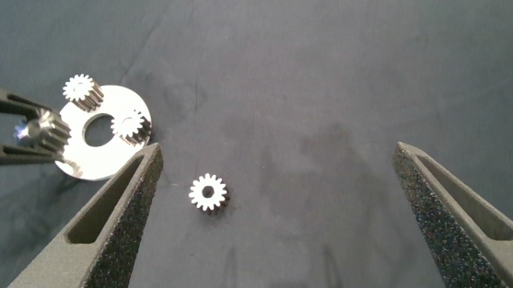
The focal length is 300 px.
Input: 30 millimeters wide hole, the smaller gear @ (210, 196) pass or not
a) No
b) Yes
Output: a
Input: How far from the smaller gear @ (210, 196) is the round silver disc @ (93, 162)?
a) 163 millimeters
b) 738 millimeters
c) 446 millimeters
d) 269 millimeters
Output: a
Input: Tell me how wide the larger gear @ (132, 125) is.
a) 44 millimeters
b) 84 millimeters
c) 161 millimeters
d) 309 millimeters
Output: a
